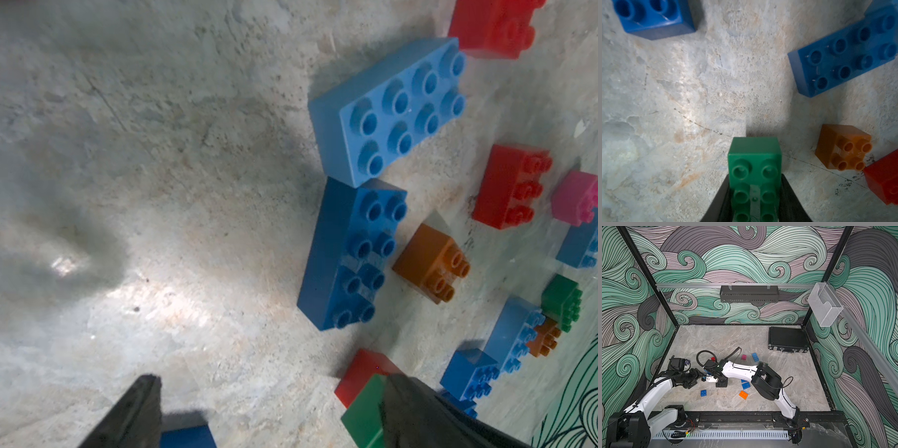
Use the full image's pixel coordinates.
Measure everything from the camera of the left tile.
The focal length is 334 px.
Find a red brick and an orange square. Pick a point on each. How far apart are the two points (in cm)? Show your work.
Red brick: pixel (360, 372), depth ≈ 20.3 cm
Orange square: pixel (430, 262), depth ≈ 18.6 cm
Offset in the image plane ≈ 7.5 cm
Depth offset = 20.3 - 18.6 = 1.7 cm
Total distance = sqrt(offset in the image plane^2 + depth offset^2) = sqrt(7.5^2 + 1.7^2) = 7.7 cm
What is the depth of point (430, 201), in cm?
19.7
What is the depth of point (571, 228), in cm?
34.5
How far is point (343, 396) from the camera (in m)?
0.207
